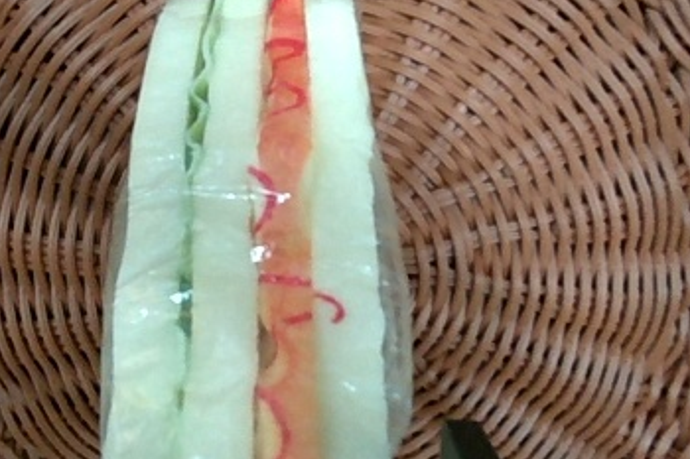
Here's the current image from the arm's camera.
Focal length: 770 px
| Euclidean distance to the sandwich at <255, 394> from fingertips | 41 mm |
